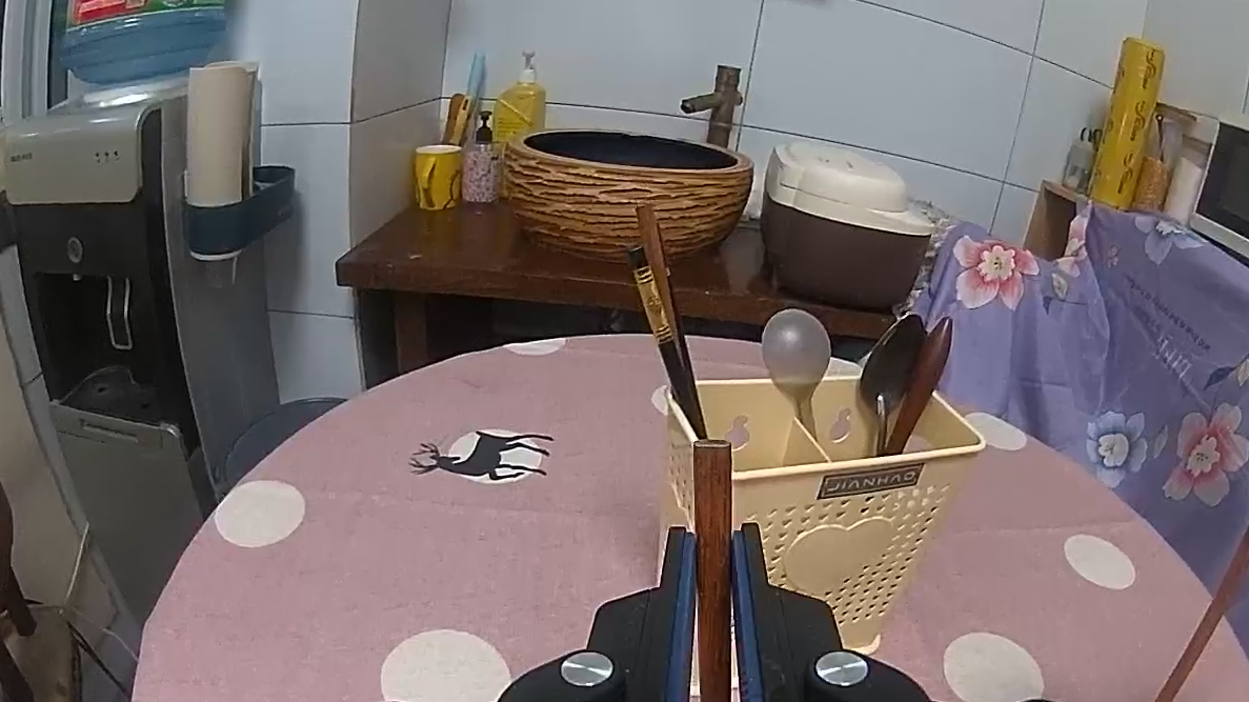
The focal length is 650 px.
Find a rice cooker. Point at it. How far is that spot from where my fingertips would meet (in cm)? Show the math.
Where the fingertips would meet: pixel (713, 549), depth ≈ 13.1 cm
Rice cooker: pixel (843, 222), depth ≈ 77.7 cm
Forward = object depth - fingertip depth = 77.7 - 13.1 = 64.6 cm
Right of the fingertips ≈ 16.0 cm
Down from the fingertips ≈ -23.1 cm
Total distance = sqrt(forward^2 + right^2 + down^2) = sqrt(64.6^2 + 16.0^2 + (-23.1)^2) = 70.4 cm
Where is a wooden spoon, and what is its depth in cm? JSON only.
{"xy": [923, 383], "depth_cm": 31.8}
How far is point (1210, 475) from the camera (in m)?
0.703
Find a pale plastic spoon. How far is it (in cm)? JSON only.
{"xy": [798, 347], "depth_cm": 30.6}
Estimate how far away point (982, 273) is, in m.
0.871
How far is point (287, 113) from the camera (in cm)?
70.9
